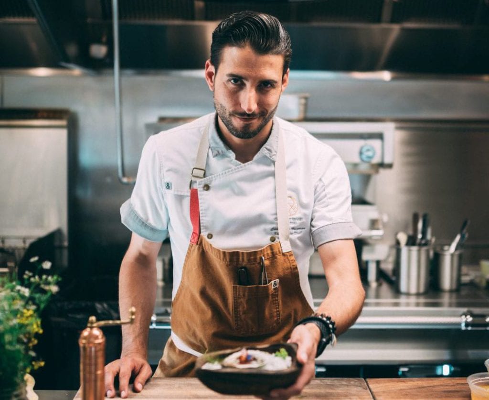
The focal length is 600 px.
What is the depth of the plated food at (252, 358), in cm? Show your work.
Edges: (201, 365), (292, 361)
Real size: about 20.1 cm
Size in the image = sqrt((292 - 201)^2 + (365 - 361)^2) = 91 px
Depth = focal length * real size / size in the image = 600 * 20.1 / 91 = 132.5 cm
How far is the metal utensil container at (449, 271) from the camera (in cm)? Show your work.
Edges: (448, 245), (446, 292)
Real size: about 24.9 cm
Size in the image = sqrt((448 - 446)^2 + (292 - 245)^2) = 47 px
Depth = focal length * real size / size in the image = 600 * 24.9 / 47 = 317.9 cm
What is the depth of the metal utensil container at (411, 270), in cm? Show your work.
Edges: (413, 245), (413, 295)
Real size: about 25.7 cm
Size in the image = 295 - 245 = 50 px
Depth = focal length * real size / size in the image = 600 * 25.7 / 50 = 308.4 cm
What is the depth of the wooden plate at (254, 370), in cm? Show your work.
Edges: (197, 378), (301, 365)
Real size: about 22.0 cm
Size in the image = sqrt((301 - 197)^2 + (378 - 365)^2) = 105 px
Depth = focal length * real size / size in the image = 600 * 22.0 / 105 = 125.7 cm
